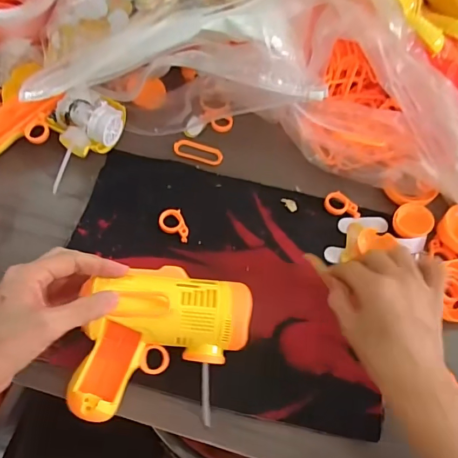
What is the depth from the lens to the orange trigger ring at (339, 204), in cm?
44.1
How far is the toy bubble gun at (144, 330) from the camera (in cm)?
34.2
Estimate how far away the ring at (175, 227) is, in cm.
42.4
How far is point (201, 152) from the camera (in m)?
0.464
